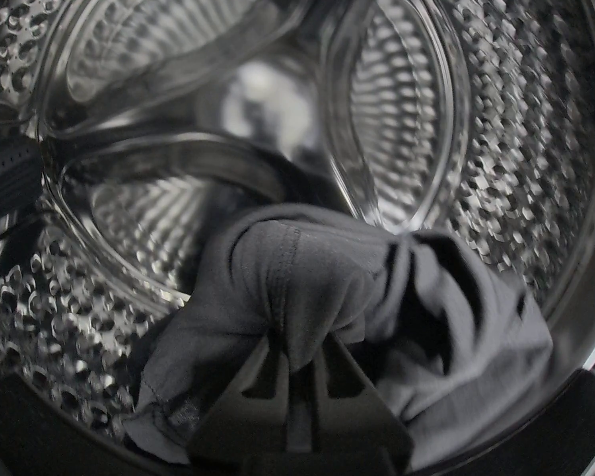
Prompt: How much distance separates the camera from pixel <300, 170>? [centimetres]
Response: 17.2 centimetres

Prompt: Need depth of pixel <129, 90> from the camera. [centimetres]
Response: 11.8 centimetres

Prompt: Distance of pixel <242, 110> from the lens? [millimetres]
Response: 132 millimetres

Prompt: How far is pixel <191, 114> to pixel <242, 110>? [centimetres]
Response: 4.6 centimetres

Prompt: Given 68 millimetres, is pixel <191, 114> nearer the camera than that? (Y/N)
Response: N

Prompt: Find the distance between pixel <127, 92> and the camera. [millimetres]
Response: 118 millimetres

